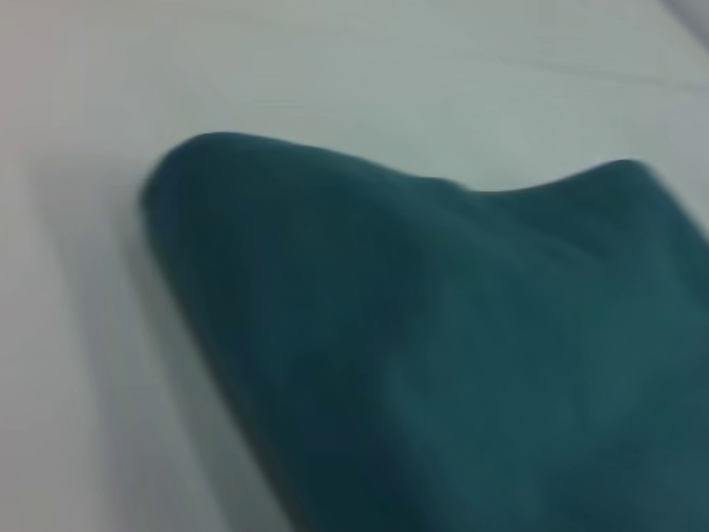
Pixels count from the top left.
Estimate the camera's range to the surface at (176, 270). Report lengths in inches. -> 10.5 in
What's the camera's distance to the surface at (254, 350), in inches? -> 10.0 in
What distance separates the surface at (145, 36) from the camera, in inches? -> 13.6 in
